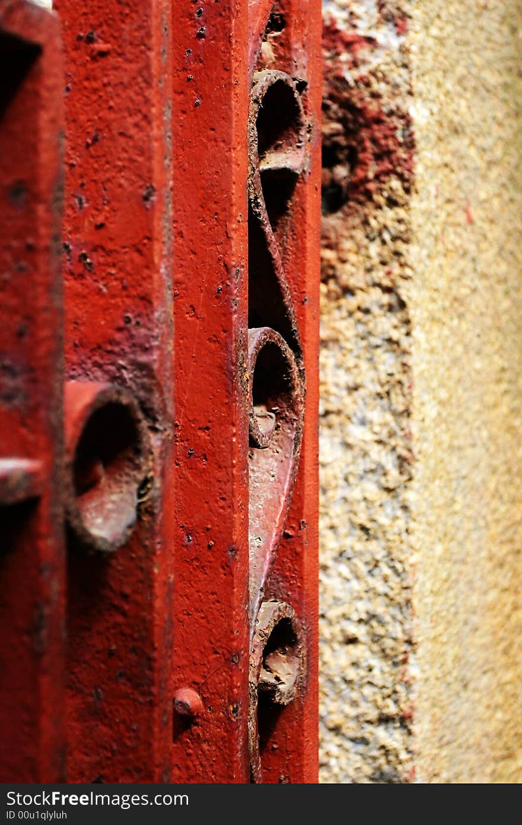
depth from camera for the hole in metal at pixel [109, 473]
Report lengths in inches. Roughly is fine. Looks like 11 in.
